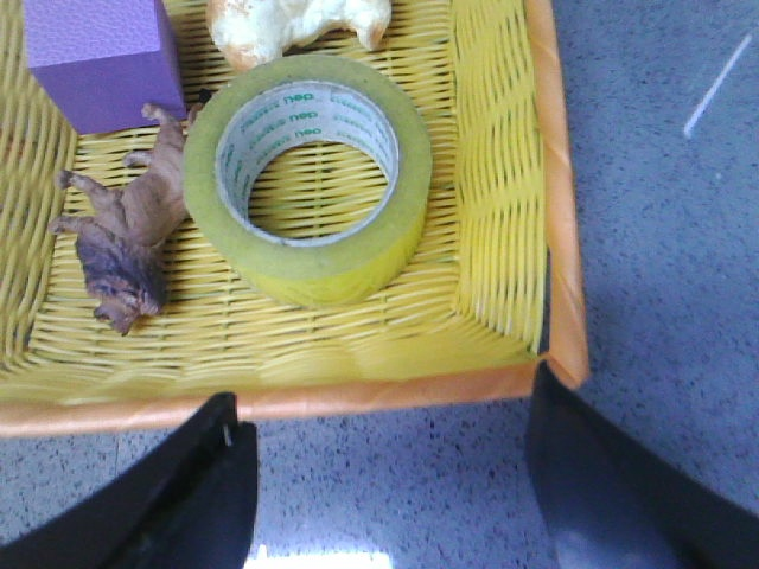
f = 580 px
(1) Swinging the camera right or left would put the purple block seen at (101, 53) closer to the centre of view. Which is it?
(A) left (B) right
Solution: A
(2) In a horizontally flipped, selfie-style version of this photo, is the purple block seen at (101, 53) on the left or right?
(A) right (B) left
Solution: A
